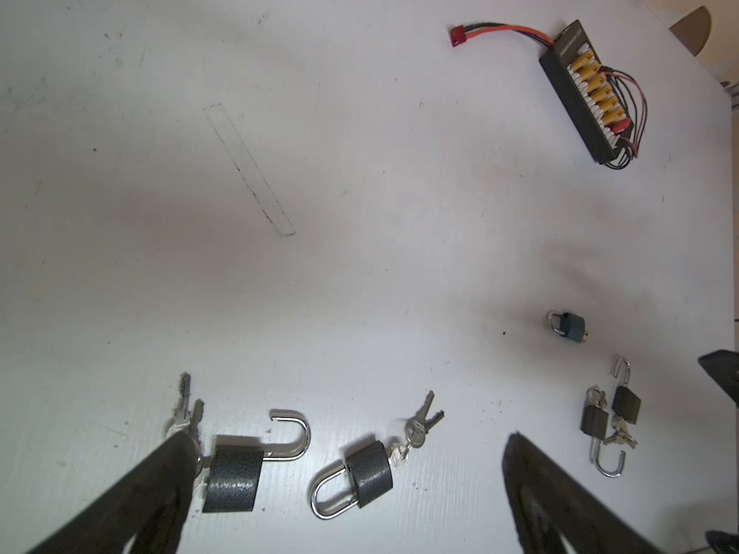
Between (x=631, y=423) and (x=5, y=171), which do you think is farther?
(x=631, y=423)

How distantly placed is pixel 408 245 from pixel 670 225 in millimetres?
457

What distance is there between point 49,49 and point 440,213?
0.27 m

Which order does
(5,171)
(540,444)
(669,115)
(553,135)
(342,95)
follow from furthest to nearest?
1. (669,115)
2. (553,135)
3. (540,444)
4. (342,95)
5. (5,171)

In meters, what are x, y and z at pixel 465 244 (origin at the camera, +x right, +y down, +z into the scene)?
(0.085, -0.027, 0.284)

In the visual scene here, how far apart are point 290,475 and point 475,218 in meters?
0.25

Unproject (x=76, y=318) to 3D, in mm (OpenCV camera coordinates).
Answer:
(-155, 20, 153)

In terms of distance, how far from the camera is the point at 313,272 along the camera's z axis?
0.706 feet

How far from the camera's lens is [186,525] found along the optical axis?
0.17 metres

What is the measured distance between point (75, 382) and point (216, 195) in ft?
0.40

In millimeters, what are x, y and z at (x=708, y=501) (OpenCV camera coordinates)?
(481, 299, 472)

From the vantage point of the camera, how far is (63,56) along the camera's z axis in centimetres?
15.6

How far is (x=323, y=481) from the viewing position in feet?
0.68

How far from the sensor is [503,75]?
32.3 centimetres

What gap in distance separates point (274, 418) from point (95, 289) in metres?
0.12

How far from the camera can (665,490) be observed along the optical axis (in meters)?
0.42

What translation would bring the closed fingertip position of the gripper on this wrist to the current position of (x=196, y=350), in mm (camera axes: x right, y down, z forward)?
(-97, -10, 84)

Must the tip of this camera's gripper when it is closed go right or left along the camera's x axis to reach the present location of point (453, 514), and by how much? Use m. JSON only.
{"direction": "right", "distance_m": 0.075}

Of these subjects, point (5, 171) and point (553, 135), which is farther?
point (553, 135)

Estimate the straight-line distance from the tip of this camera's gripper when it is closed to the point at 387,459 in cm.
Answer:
14.7

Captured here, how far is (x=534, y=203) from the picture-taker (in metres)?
0.33

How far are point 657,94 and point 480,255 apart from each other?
438 millimetres

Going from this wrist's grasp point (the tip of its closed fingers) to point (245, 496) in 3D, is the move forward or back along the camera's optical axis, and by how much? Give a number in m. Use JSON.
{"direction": "forward", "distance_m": 0.082}

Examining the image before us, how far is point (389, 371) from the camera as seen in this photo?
23.9 centimetres

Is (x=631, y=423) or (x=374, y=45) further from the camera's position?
(x=631, y=423)

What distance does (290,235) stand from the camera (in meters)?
0.21

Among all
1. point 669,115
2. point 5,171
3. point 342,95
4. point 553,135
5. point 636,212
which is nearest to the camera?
point 5,171
